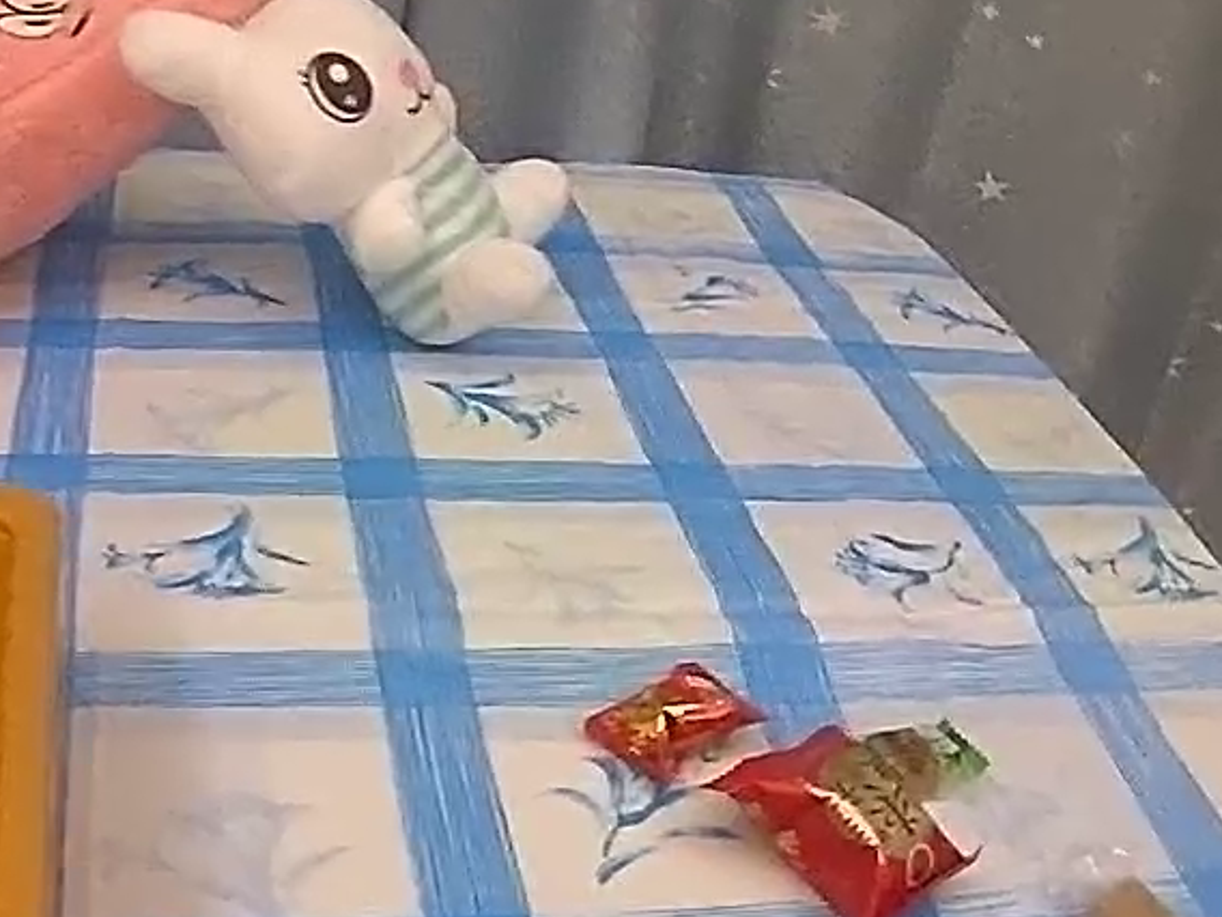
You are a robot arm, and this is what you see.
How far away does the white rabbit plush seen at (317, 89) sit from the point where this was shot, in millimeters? 573 millimeters
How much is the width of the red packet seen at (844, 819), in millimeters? 39 millimeters
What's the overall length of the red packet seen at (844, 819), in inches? 2.3 inches
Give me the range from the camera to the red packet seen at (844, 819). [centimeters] 42.4 centimeters
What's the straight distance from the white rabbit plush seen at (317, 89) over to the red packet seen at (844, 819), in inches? 13.4 inches
